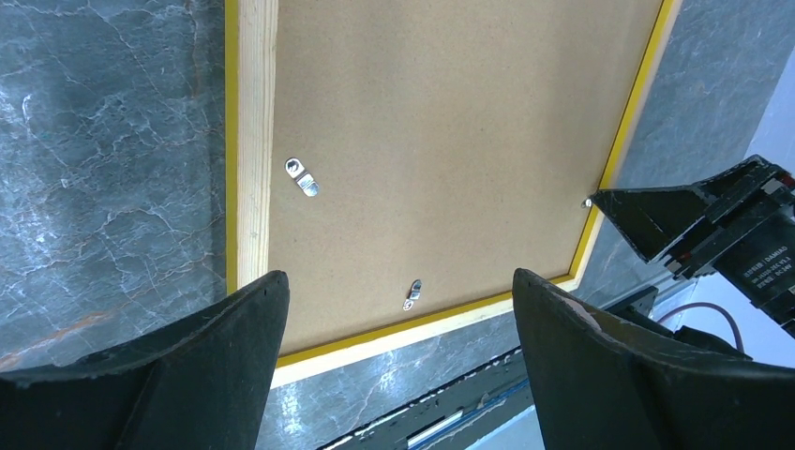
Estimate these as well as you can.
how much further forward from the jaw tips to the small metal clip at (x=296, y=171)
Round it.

7 cm

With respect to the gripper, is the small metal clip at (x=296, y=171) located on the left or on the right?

left

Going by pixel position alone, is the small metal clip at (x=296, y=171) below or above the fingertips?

above

